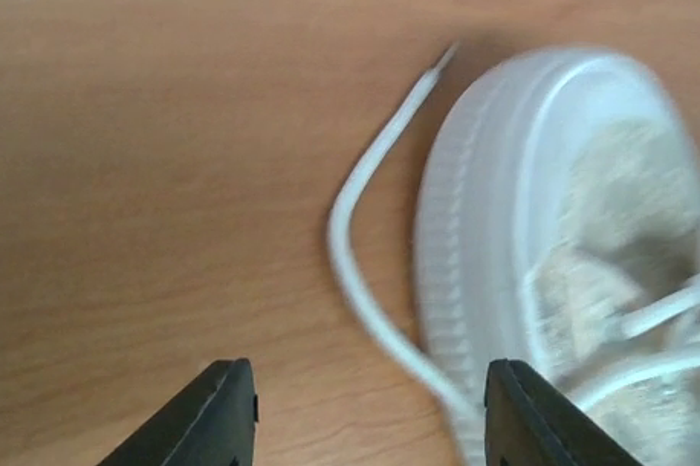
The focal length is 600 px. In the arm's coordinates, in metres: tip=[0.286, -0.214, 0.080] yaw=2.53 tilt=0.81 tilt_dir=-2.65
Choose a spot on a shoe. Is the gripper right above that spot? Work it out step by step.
Shoe: pixel (575, 255)
Going straight down, the gripper lands at: (252, 376)
Offset right in the picture ≈ 0.074 m
Offset up in the picture ≈ 0.031 m
Picture right, in the arm's axes = (cos(yaw), sin(yaw)) = (cos(2.53), sin(2.53)) = (-0.819, 0.574)
Picture up, in the arm's axes = (-sin(yaw), cos(yaw)) = (-0.574, -0.819)
Move = offset right × picture right + offset up × picture up = 0.074 × (-0.819, 0.574) + 0.031 × (-0.574, -0.819) = (-0.078, 0.017) m
Goal = tip + move = (0.286, -0.214) + (-0.078, 0.017) = (0.208, -0.197) m
Length of the move = √((-0.078)² + 0.017²) = 0.080 m
Lined up (within 0.02 m)? 0.080 ≥ 0.02, so no
